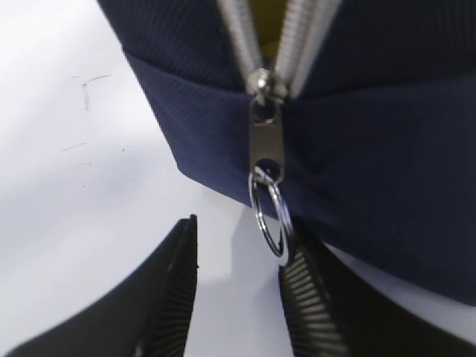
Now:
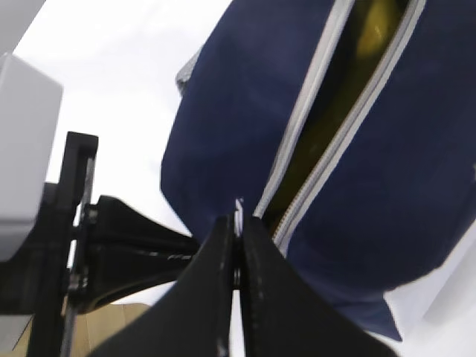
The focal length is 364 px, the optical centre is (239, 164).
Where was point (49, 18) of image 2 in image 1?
out of view
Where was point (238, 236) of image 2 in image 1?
on the gripper
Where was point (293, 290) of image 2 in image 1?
on the gripper
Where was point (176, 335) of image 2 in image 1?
on the gripper
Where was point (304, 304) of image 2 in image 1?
on the gripper
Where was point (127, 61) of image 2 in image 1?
out of view
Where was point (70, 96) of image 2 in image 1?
out of view
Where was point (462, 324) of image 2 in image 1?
out of view
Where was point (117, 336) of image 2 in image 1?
on the gripper
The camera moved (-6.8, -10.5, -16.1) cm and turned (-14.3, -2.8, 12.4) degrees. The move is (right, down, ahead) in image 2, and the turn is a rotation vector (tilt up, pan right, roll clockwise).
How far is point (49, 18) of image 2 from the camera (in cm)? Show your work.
Same point in image 1: out of view, so can't triangulate
Depth by eye ≈ 59.9 cm
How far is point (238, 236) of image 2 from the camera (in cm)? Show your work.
Same point in image 1: it moves with the camera, so can't triangulate
Depth by eye ≈ 10.6 cm
